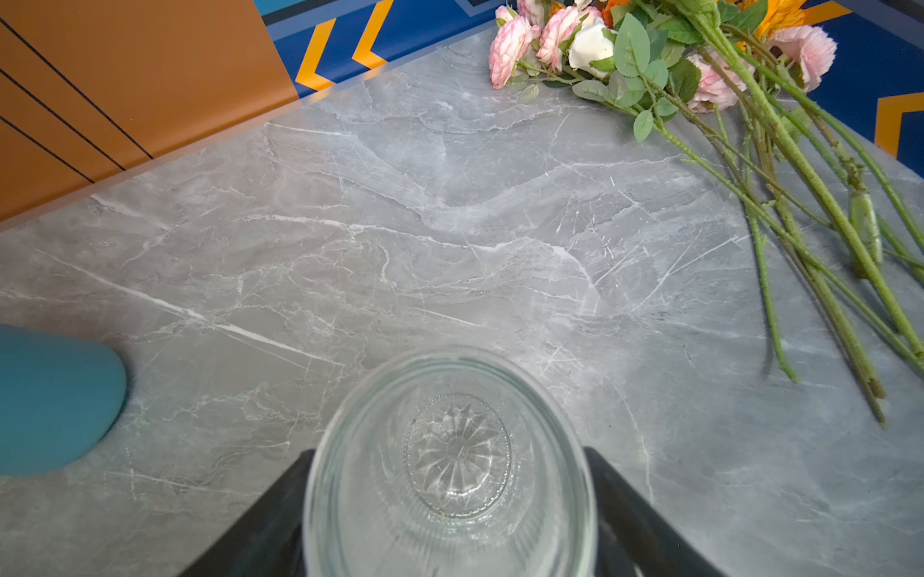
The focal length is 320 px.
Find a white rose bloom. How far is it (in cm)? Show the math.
Position in the image: (592, 46)
Opposite edges: (573, 40), (613, 53)
Span in the image = sqrt((613 - 573)**2 + (53 - 40)**2) = 42 px
Physical span ~ 4.5 cm
Depth = focal length * physical span / span in the image = 320 * 4.5 / 42 = 34.3 cm
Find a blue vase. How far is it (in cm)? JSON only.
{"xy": [78, 407], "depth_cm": 24.6}
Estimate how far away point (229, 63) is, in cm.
39.0
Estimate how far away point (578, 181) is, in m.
0.358
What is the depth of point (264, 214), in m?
0.357
